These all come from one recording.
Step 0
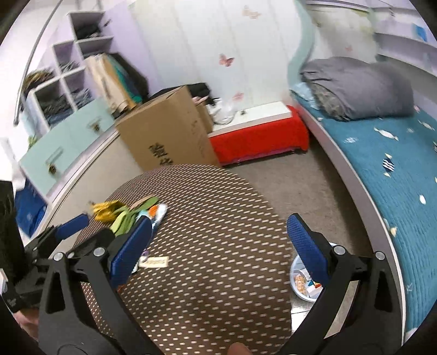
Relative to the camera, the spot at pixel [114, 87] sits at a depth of 91.9 centimeters.
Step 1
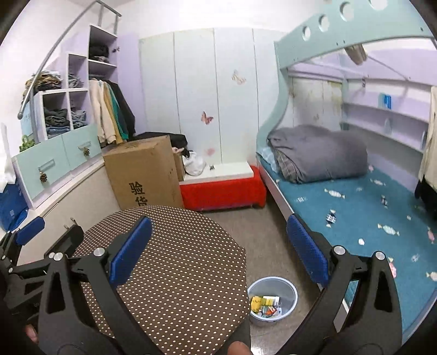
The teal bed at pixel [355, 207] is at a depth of 78.6 centimeters.
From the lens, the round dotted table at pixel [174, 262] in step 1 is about 35.3 centimeters away.
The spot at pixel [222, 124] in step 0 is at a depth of 136.0 centimeters.
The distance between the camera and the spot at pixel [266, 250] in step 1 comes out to 113.4 centimeters.
